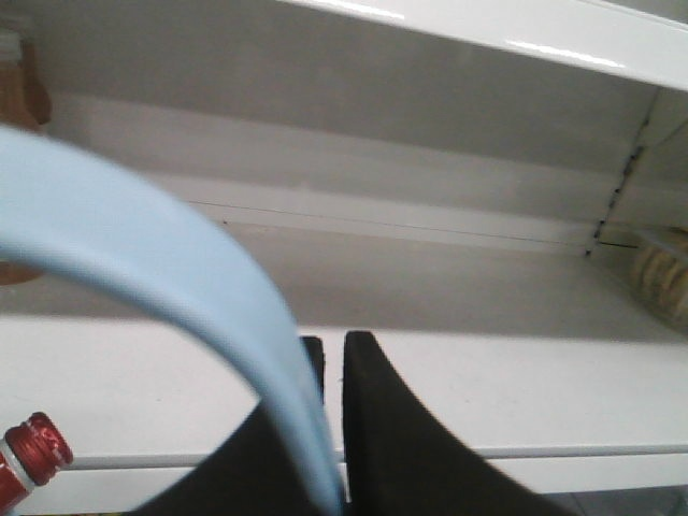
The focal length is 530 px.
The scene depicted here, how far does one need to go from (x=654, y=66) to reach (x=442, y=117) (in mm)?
334

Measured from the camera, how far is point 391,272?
1.935ft

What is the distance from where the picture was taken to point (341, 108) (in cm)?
58.1

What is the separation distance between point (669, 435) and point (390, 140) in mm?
390

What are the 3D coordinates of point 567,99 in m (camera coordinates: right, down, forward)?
(0.267, -0.149, 0.599)

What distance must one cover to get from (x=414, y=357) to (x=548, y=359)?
15.0 centimetres

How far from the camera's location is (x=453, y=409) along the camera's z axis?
0.419 m

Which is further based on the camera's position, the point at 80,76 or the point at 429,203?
the point at 429,203

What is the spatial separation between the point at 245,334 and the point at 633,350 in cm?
61.9

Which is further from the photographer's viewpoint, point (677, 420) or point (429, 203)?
point (429, 203)

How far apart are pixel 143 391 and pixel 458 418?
23.2 cm

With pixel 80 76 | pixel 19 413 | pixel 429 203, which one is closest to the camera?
pixel 19 413

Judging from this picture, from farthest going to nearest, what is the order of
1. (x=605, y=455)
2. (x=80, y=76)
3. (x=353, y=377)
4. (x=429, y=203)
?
(x=429, y=203) → (x=80, y=76) → (x=605, y=455) → (x=353, y=377)

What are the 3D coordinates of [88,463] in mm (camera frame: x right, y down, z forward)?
(-137, 132, 305)

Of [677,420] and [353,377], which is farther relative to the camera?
[677,420]

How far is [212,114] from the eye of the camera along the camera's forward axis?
55.9cm

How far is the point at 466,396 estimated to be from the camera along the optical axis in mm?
437

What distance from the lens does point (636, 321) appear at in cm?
63.6

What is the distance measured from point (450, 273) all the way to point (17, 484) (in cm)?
49.8

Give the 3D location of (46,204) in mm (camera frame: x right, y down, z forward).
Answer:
(-32, -3, 61)

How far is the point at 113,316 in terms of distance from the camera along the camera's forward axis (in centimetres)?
40.9

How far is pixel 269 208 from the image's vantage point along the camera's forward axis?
2.067 ft

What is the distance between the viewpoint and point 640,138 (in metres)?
0.670
